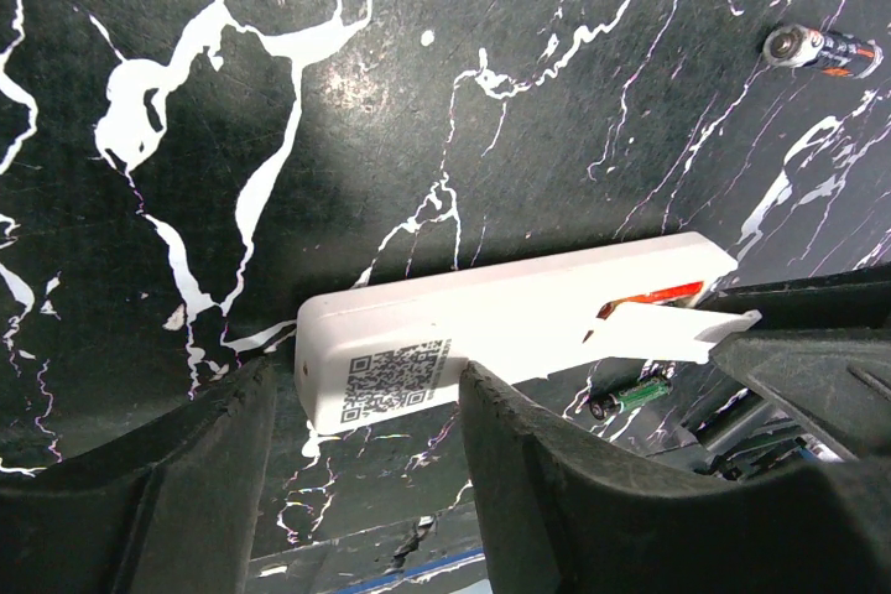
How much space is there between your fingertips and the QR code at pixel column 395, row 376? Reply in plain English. About 0.6 inches from the QR code at pixel column 395, row 376.
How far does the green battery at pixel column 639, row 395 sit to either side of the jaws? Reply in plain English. Approximately 5.1 inches to the right.
